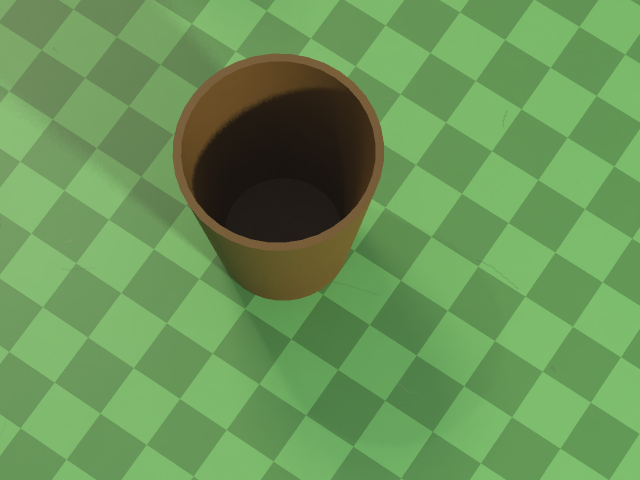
In the real scene, the spot at pixel (174, 413) and the cup @ (279, 170) are separated by 10.3 cm, point to point.
The range from the camera to the cup @ (279, 170) is 87.0 cm.
From the viewpoint of this photo, the spot at pixel (424, 397) is 85.1 cm away.
From the lens, the spot at pixel (381, 148) is about 78.5 cm away.
From where the picture was taken, the spot at pixel (174, 413) is about 84.9 cm away.
The spot at pixel (276, 118) appears at a camera distance of 83.3 cm.
The spot at pixel (306, 173) appears at a camera distance of 86.9 cm.
The Euclidean distance from the spot at pixel (251, 257) to the spot at pixel (343, 167) measures 6.9 cm.
